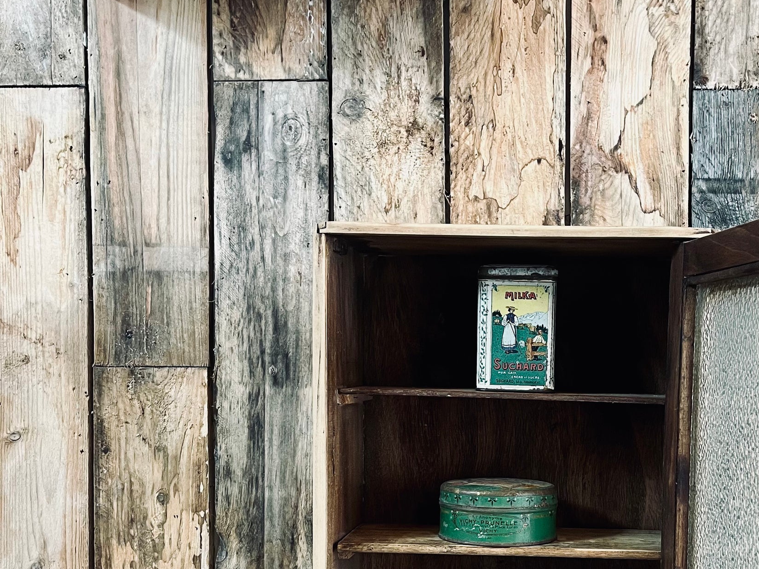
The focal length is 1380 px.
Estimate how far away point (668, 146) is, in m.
1.91
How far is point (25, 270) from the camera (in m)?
1.94
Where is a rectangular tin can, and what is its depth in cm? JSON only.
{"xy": [517, 327], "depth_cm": 174.6}
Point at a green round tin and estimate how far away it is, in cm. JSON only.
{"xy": [498, 512], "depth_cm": 171.9}
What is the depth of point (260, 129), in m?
1.92
